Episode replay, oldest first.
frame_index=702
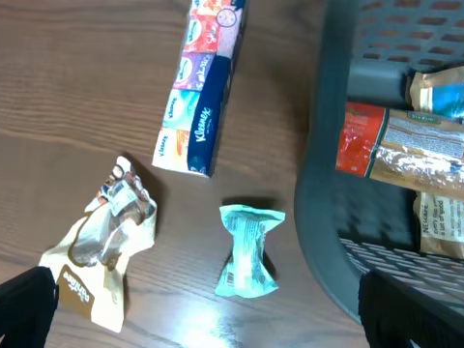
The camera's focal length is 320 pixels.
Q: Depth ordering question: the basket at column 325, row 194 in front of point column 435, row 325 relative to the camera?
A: no
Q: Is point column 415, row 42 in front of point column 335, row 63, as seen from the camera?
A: no
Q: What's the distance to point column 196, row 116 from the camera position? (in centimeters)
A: 40.4 centimetres
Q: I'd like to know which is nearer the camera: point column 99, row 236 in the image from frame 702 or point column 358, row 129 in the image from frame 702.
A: point column 358, row 129 in the image from frame 702
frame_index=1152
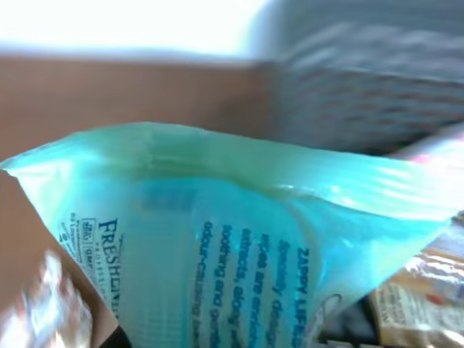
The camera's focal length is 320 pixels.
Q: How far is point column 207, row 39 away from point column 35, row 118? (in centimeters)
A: 30.4 centimetres
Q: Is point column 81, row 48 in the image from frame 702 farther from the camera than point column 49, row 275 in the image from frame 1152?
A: yes
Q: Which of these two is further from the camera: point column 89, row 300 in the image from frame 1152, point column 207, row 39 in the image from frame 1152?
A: point column 207, row 39 in the image from frame 1152
